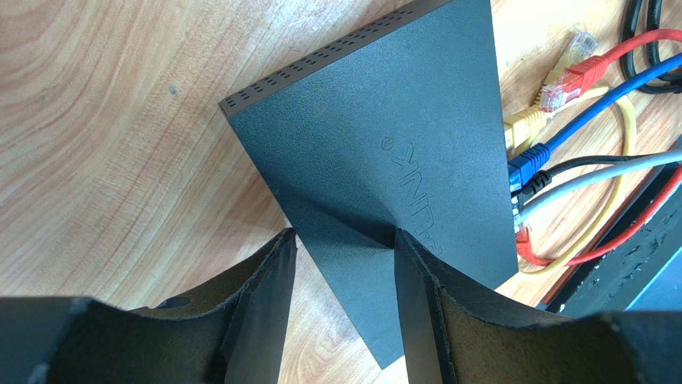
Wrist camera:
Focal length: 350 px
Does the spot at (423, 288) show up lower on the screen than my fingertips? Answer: Yes.
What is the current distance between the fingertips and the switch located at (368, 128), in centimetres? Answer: 5.2 centimetres.
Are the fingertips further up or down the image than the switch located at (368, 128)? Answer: Down.
